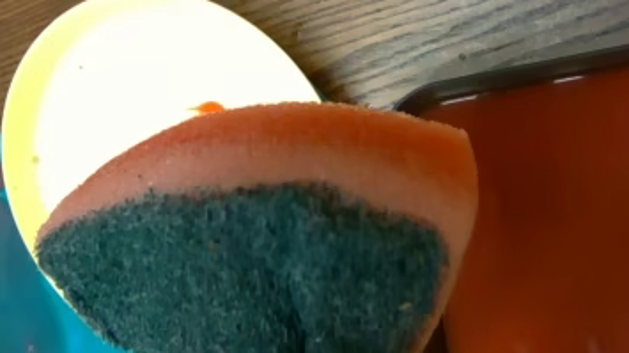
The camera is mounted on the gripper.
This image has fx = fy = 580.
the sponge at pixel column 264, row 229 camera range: 2.6 inches
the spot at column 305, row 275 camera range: 2.7 inches
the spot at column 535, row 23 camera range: 9.5 inches
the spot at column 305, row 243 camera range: 2.6 inches
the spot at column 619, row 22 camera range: 9.2 inches
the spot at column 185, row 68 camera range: 10.5 inches
